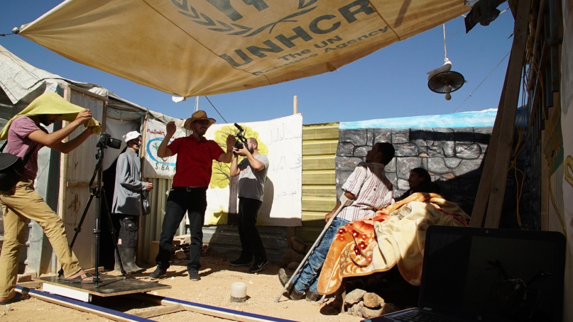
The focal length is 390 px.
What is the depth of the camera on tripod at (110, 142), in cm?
400.8
